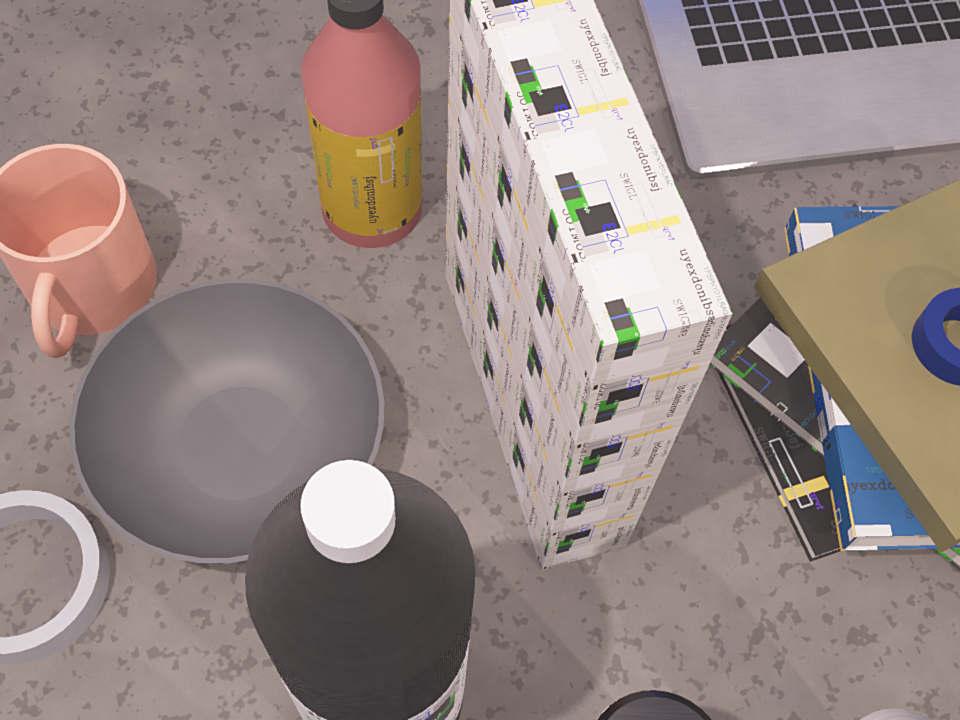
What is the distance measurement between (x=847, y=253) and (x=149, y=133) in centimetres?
47.6

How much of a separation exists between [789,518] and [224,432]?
34.6 centimetres

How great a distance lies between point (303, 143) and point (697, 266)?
440 mm

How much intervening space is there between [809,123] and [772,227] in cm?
8.7

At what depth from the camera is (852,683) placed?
0.676m

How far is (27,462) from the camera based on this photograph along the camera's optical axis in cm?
71.9

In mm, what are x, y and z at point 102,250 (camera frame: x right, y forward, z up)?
(-220, 695, 64)

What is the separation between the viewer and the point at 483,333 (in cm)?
69.7

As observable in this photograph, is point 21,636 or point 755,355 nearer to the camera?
point 21,636

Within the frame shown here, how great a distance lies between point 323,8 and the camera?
0.890 metres

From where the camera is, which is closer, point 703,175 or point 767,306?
point 767,306

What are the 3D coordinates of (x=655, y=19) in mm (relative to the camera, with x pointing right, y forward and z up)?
(130, 881, 251)

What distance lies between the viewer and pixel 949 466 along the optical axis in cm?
65.7

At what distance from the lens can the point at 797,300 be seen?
70.2cm

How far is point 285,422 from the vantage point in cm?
73.3

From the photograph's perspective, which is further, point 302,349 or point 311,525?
point 302,349

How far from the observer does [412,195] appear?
0.769 meters
